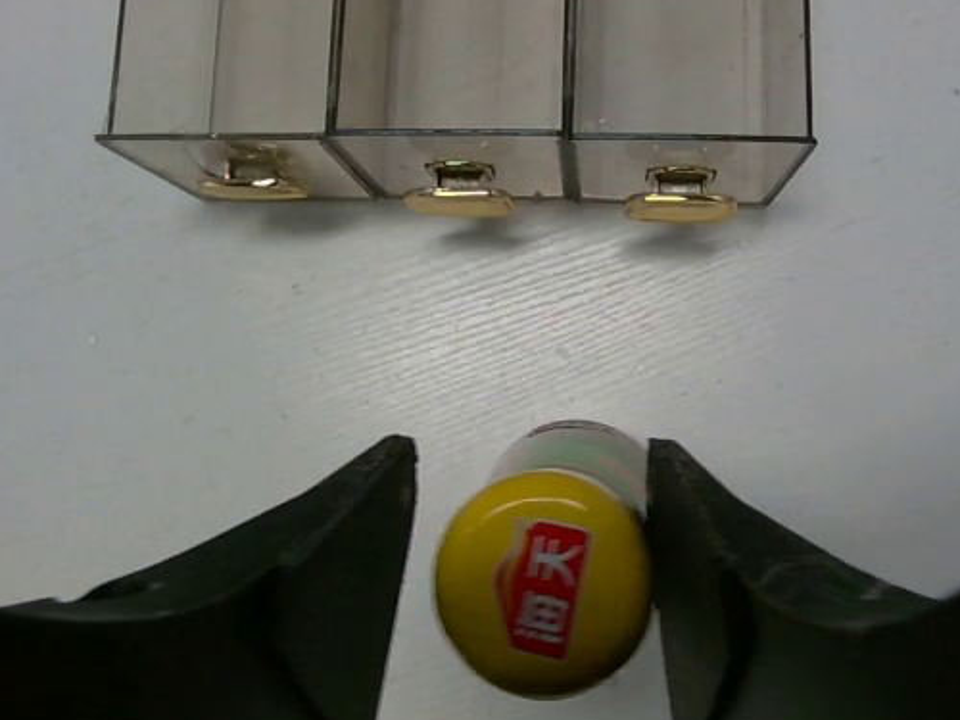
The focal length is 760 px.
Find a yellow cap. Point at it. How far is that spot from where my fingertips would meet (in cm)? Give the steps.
Where the fingertips would meet: pixel (527, 455), depth ≈ 14.9 cm
Yellow cap: pixel (544, 559), depth ≈ 10.5 cm
Forward = object depth - fingertip depth = 10.5 - 14.9 = -4.4 cm
Right of the fingertips ≈ 0.4 cm
Down from the fingertips ≈ 1.0 cm
Straight-line distance = sqrt(forward^2 + right^2 + down^2) = sqrt((-4.4)^2 + 0.4^2 + 1.0^2) = 4.5 cm
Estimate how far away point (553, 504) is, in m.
0.11
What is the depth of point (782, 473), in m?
0.29
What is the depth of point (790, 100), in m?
0.27
